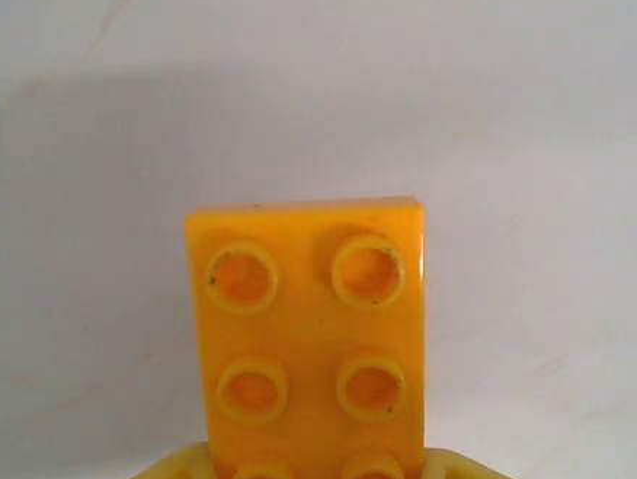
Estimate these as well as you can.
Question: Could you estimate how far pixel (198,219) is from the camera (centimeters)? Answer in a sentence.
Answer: Pixel (198,219) appears at a camera distance of 7.7 cm.

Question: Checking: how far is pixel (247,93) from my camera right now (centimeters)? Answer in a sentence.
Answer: From the look of it, pixel (247,93) is 15.2 cm from the camera.

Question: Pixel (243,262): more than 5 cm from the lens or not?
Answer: yes

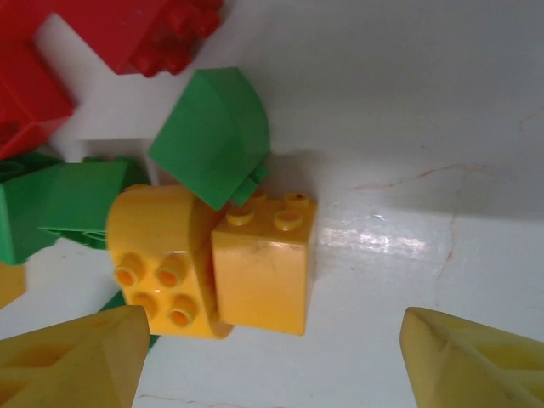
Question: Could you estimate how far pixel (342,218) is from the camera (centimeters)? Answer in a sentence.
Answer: Pixel (342,218) appears at a camera distance of 13.1 cm.

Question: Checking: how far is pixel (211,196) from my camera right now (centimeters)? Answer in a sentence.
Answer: From the look of it, pixel (211,196) is 10.4 cm from the camera.

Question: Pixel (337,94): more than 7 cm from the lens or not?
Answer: yes

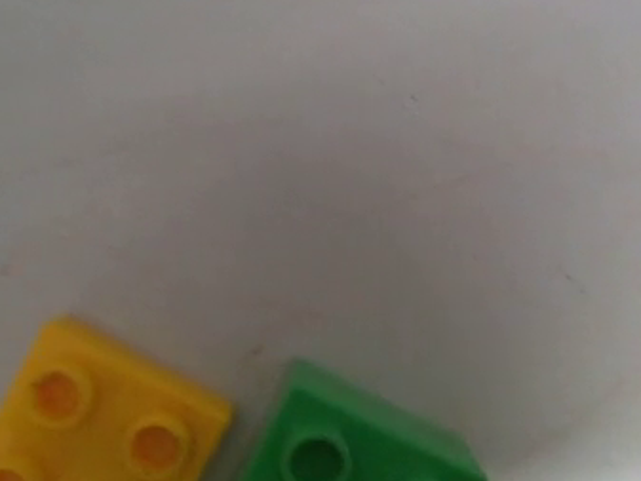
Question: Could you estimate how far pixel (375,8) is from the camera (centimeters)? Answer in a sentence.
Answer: Pixel (375,8) appears at a camera distance of 12.2 cm.

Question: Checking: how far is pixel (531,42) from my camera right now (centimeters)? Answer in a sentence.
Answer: From the look of it, pixel (531,42) is 12.3 cm from the camera.

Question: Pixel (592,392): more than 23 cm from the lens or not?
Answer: no

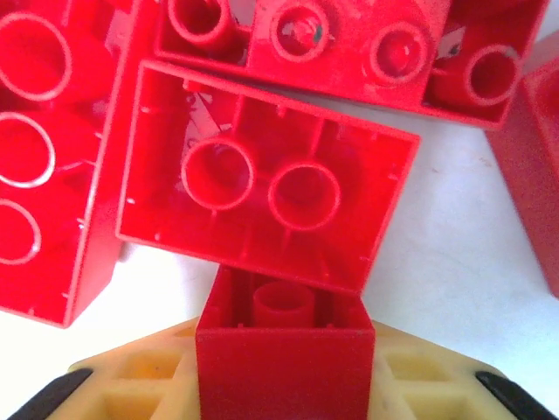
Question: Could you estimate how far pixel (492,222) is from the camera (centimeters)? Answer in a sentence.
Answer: Pixel (492,222) appears at a camera distance of 8.7 cm.

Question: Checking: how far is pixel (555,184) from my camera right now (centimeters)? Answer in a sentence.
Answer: From the look of it, pixel (555,184) is 6.8 cm from the camera.

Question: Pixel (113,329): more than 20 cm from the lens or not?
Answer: no

